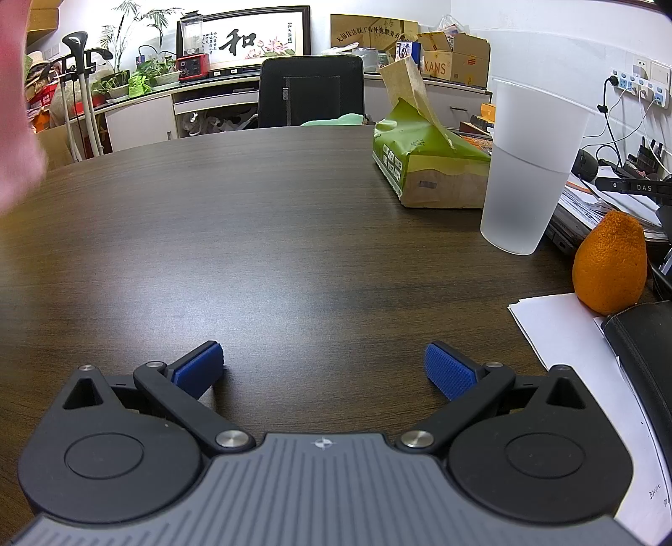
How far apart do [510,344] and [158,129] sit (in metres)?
1.656

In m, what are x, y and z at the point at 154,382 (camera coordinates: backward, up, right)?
(-0.075, -0.031, -0.049)

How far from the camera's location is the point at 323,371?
14.7 centimetres

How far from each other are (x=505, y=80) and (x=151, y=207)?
172.1cm

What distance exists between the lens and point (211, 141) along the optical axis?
1.547 feet

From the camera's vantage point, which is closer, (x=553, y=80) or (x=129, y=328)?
(x=129, y=328)

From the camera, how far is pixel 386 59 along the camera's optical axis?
5.195 feet

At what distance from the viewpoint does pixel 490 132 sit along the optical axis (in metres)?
0.971

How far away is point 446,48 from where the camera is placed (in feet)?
4.200

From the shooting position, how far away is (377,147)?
0.333m

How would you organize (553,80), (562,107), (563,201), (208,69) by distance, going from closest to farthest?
1. (562,107)
2. (563,201)
3. (553,80)
4. (208,69)

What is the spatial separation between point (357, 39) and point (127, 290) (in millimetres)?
2054

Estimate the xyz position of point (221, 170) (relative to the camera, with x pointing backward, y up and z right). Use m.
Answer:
(-0.356, 0.128, -0.131)

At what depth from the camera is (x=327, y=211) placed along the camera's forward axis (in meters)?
0.269

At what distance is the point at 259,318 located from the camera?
173 mm

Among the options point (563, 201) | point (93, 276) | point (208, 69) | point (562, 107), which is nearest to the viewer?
point (562, 107)

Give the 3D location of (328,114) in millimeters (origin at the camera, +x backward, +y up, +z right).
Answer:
(-1184, 663, 5)

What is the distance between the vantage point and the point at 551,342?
0.151 meters

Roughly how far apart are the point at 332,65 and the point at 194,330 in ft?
4.174

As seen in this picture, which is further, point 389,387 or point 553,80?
point 553,80

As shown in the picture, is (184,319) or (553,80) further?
(553,80)

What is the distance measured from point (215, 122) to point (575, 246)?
161.8 cm

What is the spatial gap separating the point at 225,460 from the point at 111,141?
5.914 feet
